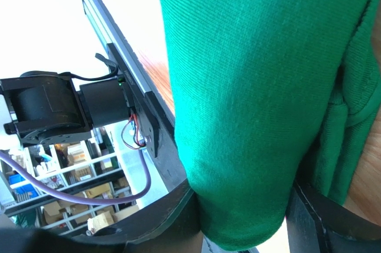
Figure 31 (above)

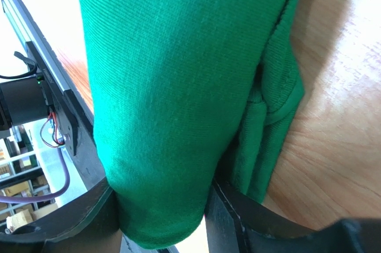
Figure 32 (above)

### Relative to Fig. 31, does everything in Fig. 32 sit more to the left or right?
Left.

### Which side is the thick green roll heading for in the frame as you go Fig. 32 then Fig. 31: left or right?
Right.

